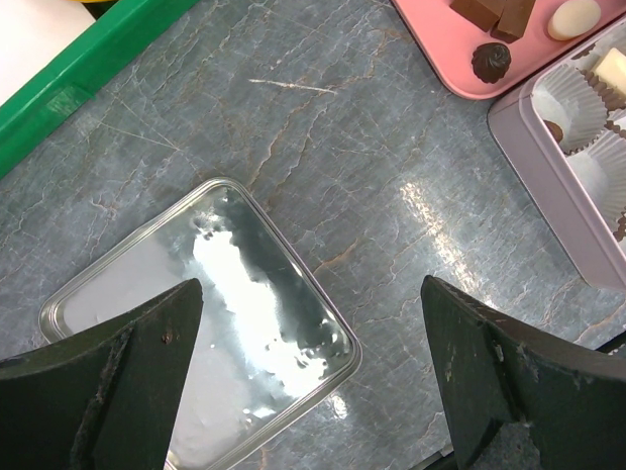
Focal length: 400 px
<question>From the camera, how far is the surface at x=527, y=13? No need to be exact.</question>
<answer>Roughly 29 centimetres from the viewpoint.</answer>
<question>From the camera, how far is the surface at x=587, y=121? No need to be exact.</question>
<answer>Roughly 29 centimetres from the viewpoint.</answer>
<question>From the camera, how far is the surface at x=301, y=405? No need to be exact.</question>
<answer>Roughly 31 centimetres from the viewpoint.</answer>
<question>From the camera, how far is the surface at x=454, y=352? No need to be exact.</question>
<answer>Roughly 11 centimetres from the viewpoint.</answer>
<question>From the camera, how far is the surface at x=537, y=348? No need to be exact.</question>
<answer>Roughly 8 centimetres from the viewpoint.</answer>
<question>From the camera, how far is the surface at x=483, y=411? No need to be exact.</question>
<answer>Roughly 9 centimetres from the viewpoint.</answer>
